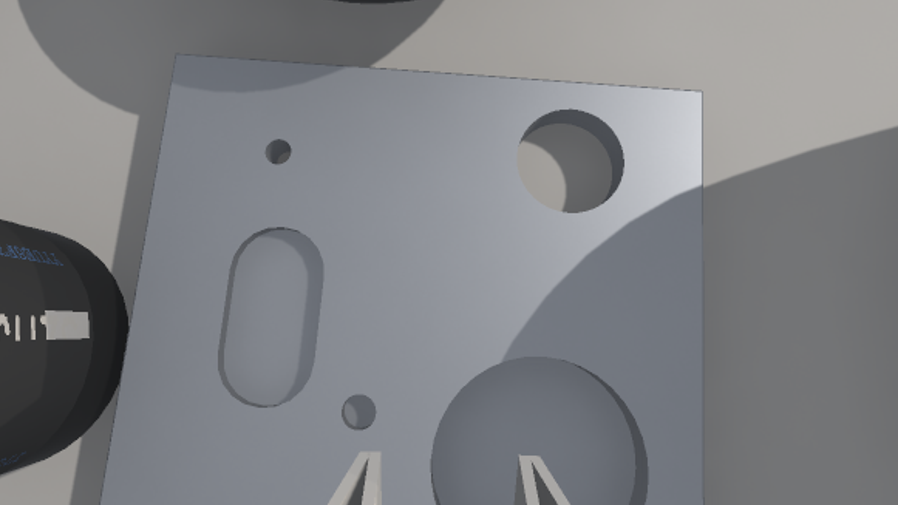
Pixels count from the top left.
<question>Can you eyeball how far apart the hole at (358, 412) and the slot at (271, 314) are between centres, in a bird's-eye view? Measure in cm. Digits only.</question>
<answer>2.7</answer>
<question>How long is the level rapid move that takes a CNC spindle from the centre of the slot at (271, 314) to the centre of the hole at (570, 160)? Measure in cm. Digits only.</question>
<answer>7.1</answer>
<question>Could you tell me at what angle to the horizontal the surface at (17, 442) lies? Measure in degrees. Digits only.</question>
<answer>90</answer>
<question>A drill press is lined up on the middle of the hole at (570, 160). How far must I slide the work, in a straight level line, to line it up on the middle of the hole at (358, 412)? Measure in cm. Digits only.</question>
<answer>6.9</answer>
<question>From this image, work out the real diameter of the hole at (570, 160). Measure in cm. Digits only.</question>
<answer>2.3</answer>
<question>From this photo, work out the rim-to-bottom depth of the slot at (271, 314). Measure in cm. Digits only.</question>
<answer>0.4</answer>
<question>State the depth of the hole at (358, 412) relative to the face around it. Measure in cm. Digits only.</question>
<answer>0.4</answer>
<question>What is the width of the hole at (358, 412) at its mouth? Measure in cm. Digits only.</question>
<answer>0.7</answer>
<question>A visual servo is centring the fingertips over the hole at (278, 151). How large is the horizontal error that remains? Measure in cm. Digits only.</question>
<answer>7.1</answer>
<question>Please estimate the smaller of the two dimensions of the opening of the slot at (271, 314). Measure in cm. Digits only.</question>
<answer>2.0</answer>
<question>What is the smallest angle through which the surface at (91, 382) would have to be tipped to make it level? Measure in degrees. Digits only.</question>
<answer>89</answer>
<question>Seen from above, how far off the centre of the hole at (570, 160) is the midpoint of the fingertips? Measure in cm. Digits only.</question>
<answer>6.5</answer>
